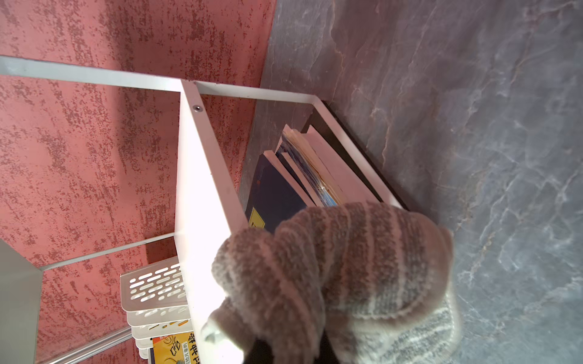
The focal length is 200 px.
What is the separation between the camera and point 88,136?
338 mm

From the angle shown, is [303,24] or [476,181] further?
[303,24]

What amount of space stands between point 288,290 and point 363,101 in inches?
8.47

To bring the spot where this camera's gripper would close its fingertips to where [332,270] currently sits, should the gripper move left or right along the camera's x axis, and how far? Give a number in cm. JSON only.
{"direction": "right", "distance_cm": 1.9}

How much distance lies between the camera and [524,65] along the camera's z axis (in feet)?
0.443

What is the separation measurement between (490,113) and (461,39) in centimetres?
5.8

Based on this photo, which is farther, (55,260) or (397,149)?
(55,260)

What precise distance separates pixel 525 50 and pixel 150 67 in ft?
1.411

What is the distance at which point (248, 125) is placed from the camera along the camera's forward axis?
0.492 metres

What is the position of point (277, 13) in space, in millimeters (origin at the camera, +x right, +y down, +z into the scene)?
(-16, -250, 332)

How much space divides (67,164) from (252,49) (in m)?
0.371

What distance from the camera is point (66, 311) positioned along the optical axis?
1.808 feet

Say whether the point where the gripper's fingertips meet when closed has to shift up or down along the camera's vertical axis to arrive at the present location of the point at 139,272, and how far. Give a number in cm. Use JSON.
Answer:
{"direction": "down", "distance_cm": 15.4}

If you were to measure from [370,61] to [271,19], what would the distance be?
0.824ft

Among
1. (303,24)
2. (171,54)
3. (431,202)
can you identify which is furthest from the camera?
(171,54)

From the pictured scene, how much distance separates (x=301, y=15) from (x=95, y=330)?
1024mm

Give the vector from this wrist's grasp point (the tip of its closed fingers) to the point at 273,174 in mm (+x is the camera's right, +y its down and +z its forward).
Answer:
(-17, -55, 140)

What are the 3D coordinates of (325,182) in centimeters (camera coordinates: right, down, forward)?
(3.7, 0.4, 20.4)

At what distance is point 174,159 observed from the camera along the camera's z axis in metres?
0.444

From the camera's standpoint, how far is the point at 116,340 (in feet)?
2.392

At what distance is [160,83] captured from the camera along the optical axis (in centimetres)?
17.3

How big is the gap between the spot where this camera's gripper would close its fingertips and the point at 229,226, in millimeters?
47

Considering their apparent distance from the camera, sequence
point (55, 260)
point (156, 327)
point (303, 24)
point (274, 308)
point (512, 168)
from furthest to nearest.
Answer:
point (156, 327) → point (55, 260) → point (303, 24) → point (512, 168) → point (274, 308)

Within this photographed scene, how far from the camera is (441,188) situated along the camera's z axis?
18.0 centimetres

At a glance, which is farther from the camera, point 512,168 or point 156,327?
point 156,327

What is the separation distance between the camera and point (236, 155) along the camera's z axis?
1.738 ft

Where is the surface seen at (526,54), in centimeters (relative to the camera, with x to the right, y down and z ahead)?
(15.6, -7.6, 13.4)
